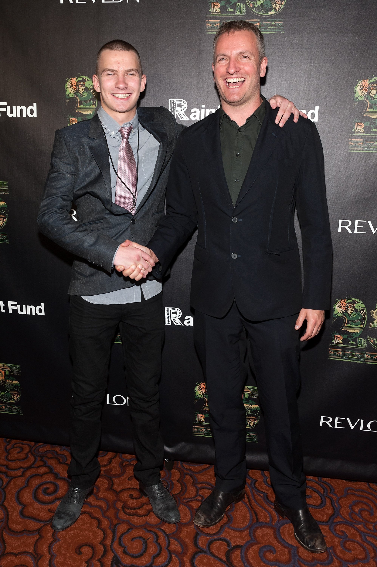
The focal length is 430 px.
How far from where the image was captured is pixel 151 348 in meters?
2.12

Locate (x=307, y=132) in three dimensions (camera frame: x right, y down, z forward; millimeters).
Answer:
(510, -650, 1864)

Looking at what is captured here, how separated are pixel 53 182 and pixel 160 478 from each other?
5.20 ft

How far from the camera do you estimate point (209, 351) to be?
205cm

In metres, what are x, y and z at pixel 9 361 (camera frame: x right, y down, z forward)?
(-1.13, 0.49, 2.74)

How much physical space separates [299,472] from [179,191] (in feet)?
4.74

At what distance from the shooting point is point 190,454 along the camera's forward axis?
2.65 meters

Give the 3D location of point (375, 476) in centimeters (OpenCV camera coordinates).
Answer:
(107, 110, 248)

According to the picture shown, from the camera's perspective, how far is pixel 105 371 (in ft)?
7.07

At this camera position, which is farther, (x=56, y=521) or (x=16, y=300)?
(x=16, y=300)

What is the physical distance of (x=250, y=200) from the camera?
5.99 feet

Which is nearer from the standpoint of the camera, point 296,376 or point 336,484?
point 296,376

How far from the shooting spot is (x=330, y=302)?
2.40m

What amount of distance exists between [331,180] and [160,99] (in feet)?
3.26

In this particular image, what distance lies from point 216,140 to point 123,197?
48 centimetres

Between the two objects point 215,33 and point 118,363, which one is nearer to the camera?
point 215,33

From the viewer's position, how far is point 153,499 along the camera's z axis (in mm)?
2203

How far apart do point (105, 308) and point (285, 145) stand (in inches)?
42.6

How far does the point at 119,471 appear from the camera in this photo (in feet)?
8.25

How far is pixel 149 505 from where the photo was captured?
224cm

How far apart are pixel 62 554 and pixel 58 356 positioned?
1.09 meters
